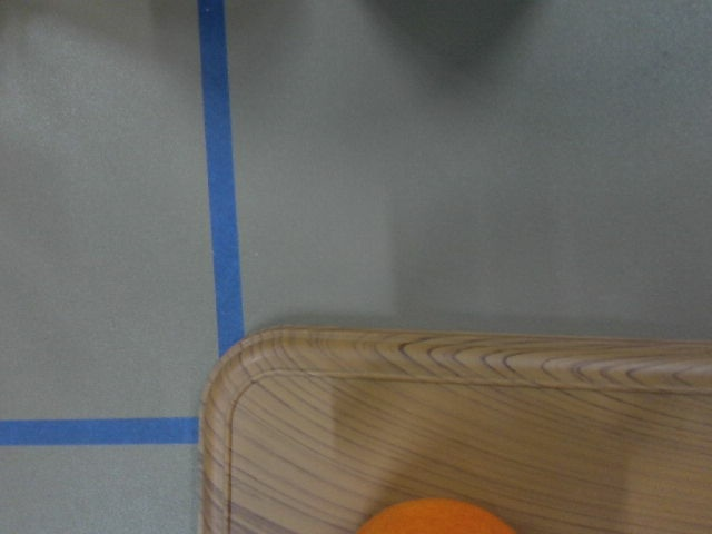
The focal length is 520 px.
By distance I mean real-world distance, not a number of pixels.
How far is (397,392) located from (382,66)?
116 mm

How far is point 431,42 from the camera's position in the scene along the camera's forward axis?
18.5 centimetres

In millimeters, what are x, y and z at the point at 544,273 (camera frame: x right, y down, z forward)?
(66, 1, 181)

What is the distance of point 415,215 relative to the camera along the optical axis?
18.6 centimetres

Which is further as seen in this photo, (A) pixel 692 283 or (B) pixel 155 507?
(B) pixel 155 507

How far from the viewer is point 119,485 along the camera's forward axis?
0.197 meters

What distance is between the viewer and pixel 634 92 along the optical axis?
17.7cm

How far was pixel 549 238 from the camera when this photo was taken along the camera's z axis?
181mm

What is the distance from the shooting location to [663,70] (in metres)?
0.176

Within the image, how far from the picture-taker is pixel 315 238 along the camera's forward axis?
0.622 ft

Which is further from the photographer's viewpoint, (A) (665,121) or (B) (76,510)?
(B) (76,510)

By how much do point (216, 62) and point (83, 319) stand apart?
0.110 meters

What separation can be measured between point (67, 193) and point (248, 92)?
0.080 metres

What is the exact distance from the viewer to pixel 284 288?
190 millimetres

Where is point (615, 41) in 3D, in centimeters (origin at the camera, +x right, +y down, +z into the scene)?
(8.9, -7.9, 17.8)

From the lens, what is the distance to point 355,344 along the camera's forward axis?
0.584 ft

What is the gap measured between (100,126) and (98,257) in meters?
0.050

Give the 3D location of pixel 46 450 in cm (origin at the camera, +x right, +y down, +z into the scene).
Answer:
(-12.1, 7.0, 20.0)

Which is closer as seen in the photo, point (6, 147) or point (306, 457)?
point (306, 457)

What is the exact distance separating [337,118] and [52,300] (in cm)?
13.0

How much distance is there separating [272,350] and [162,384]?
4.9cm
